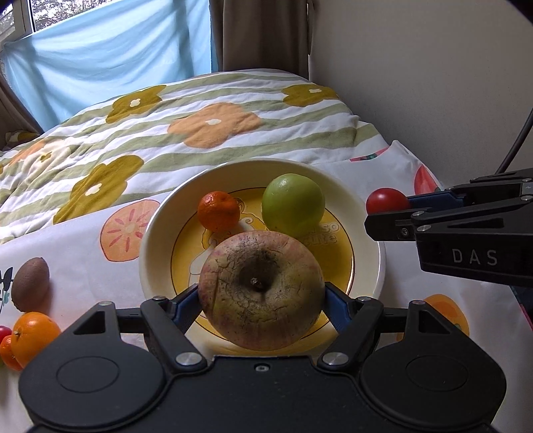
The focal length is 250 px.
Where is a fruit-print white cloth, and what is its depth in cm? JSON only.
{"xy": [82, 274], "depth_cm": 20.6}
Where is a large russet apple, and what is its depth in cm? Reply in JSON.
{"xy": [262, 290], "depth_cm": 11.9}
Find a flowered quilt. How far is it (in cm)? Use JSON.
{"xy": [125, 149], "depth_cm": 63.4}
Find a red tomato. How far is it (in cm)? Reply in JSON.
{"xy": [383, 199], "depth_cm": 15.2}
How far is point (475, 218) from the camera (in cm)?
7.3
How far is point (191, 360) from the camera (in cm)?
6.0
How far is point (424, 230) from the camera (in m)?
0.090
